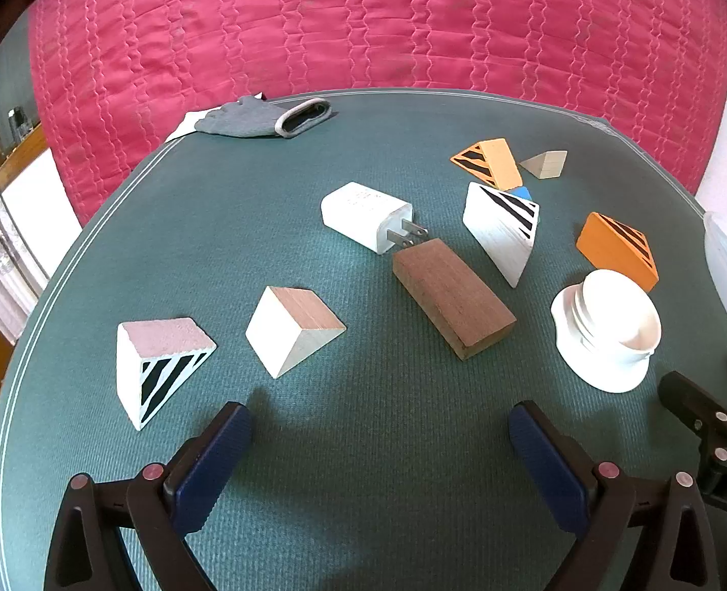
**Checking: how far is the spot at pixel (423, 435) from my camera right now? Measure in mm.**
I'd estimate 106 mm.

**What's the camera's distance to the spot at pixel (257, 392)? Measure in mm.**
Estimated at 120 mm.

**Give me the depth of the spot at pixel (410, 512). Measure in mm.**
Depth: 87 mm.

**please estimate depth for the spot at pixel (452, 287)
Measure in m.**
Somewhere near 0.133 m.

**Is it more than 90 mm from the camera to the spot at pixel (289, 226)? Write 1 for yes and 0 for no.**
1

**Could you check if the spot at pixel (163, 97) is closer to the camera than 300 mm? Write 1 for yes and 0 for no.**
0

